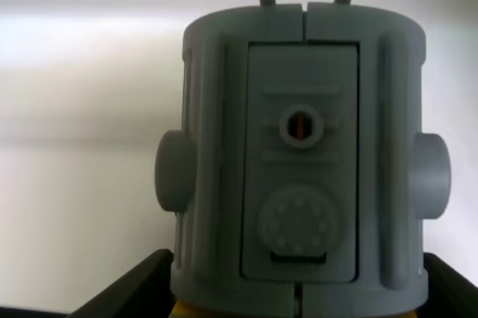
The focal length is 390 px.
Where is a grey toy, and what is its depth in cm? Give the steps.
Pixel: (305, 172)
Edge pixels: (156, 177), (449, 177)
Apparent size = 449 - 156 = 293 px
Real size ≈ 5.6 cm
Distance from the camera = focal length · real size / apparent size = 390 · 5.6 / 293 = 7.5 cm
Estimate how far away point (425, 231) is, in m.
0.137
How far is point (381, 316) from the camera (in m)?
0.069
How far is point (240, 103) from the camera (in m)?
0.076
